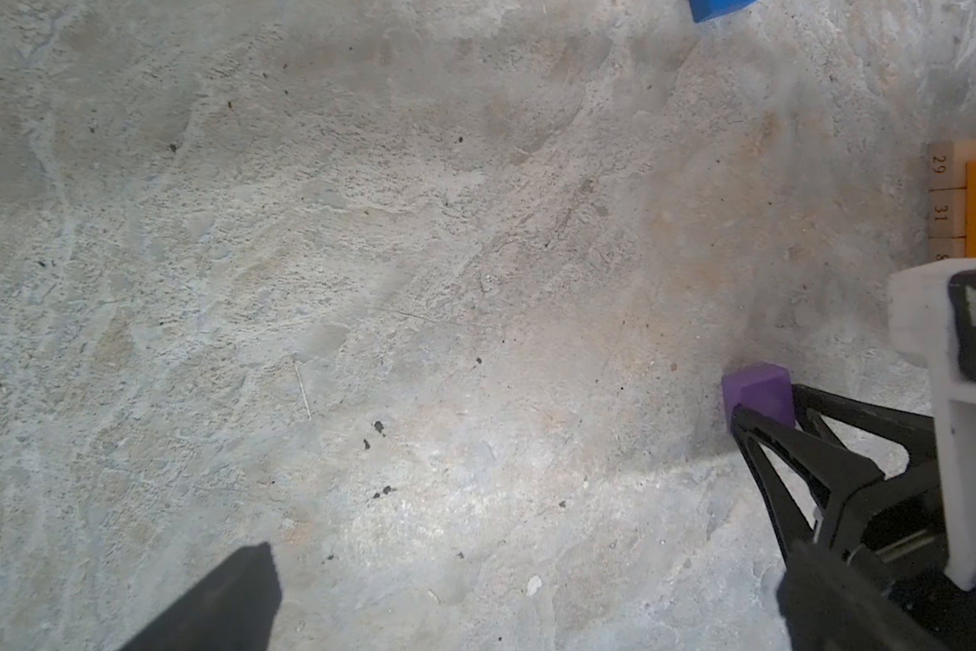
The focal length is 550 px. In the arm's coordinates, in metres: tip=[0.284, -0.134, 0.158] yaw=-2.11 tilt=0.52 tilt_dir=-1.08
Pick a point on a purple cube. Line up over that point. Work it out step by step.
Purple cube: pixel (757, 388)
Spot straight below the gripper: (426, 377)
Offset right in the picture ≈ 0.161 m
Offset up in the picture ≈ -0.013 m
Picture right, in the arm's axes = (cos(yaw), sin(yaw)) = (cos(-2.11), sin(-2.11)) = (-0.513, -0.858)
Picture up, in the arm's axes = (-sin(yaw), cos(yaw)) = (0.858, -0.513)
Move = offset right × picture right + offset up × picture up = 0.161 × (-0.513, -0.858) + (-0.013) × (0.858, -0.513) = (-0.094, -0.131) m
Goal = tip + move = (0.284, -0.134) + (-0.094, -0.131) = (0.190, -0.265) m
Distance to move = √((-0.094)² + (-0.131)²) = 0.161 m
Lined up already (within 0.02 m)? 0.161 ≥ 0.02, so no
